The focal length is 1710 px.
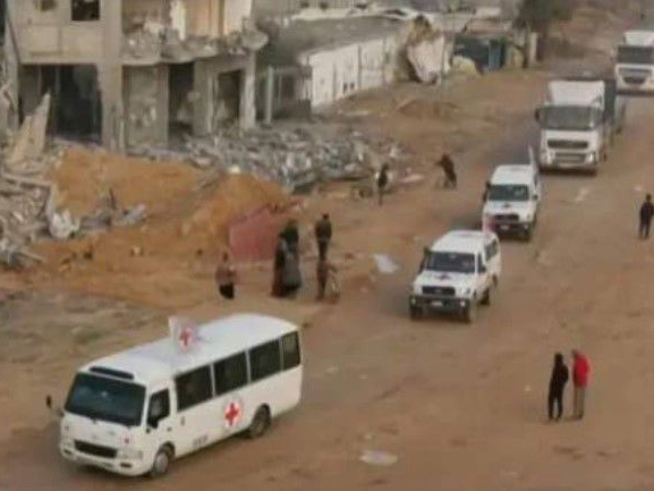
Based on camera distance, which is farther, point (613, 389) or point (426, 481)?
point (613, 389)

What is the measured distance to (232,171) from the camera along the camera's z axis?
4630cm

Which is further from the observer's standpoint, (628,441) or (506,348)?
(506,348)

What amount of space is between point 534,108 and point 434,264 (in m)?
38.3

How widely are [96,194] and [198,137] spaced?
1477cm

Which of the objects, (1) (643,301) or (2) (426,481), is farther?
(1) (643,301)

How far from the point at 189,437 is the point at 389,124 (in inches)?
1664

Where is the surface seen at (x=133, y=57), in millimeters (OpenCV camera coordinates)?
(-6170, -5990, 54575)

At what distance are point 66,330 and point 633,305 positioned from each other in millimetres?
12656

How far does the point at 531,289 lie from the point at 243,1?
28.2 m

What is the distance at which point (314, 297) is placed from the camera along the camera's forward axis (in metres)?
37.2

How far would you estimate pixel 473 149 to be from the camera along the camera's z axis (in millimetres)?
61652

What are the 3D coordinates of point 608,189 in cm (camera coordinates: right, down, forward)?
(870, -172, 5294)

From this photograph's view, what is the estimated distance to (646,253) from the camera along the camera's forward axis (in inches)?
1718

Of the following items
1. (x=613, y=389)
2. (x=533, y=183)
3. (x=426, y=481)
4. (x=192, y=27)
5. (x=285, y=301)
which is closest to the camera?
(x=426, y=481)

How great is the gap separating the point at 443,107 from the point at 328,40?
6.73 meters

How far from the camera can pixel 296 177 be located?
169ft

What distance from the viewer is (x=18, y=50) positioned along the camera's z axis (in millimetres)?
55008

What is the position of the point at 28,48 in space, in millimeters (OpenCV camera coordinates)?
(-9565, -6329, 55037)

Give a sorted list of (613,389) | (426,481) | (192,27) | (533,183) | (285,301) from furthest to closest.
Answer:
(192,27), (533,183), (285,301), (613,389), (426,481)

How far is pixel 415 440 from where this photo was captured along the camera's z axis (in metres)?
27.1

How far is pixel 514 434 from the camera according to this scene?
1087 inches

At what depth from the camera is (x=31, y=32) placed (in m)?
54.9
